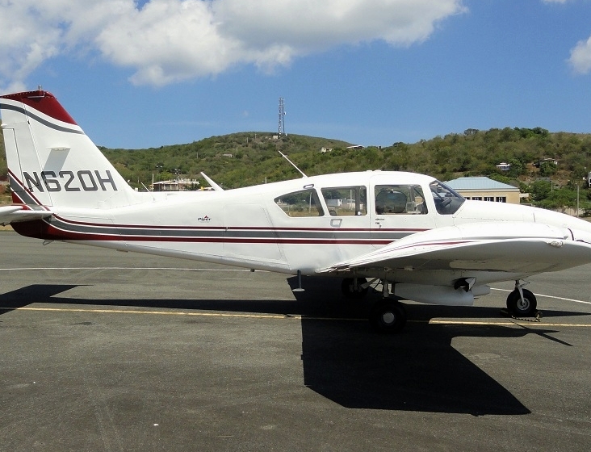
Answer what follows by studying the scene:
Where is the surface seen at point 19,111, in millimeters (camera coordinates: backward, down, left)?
(-9374, -2070, 4998)

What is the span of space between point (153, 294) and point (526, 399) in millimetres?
7146

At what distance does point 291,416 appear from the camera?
469 cm

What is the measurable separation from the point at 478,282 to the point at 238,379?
393 cm

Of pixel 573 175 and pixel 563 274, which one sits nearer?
pixel 563 274

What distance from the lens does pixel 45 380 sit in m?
5.45

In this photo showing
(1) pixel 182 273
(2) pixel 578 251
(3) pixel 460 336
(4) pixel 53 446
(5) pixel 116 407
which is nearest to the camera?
(4) pixel 53 446

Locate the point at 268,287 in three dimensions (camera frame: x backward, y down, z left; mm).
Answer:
(-11326, 1321, 587)

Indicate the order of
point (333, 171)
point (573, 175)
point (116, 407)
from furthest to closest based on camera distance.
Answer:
point (573, 175) > point (333, 171) > point (116, 407)

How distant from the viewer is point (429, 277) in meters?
7.66

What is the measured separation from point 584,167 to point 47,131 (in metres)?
71.6

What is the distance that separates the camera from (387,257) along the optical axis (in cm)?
627

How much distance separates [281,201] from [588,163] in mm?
72100

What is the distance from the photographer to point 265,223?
8.50m

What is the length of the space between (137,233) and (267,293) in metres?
3.03

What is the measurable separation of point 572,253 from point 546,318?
11.6 ft

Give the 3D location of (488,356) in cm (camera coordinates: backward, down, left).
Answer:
(-671, 161, -238)

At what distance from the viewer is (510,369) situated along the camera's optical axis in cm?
622

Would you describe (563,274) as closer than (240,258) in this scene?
No

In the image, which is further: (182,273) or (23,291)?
(182,273)

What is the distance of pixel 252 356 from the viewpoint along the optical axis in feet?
21.1

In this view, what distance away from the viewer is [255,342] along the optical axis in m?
7.03

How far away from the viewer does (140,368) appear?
5.90m
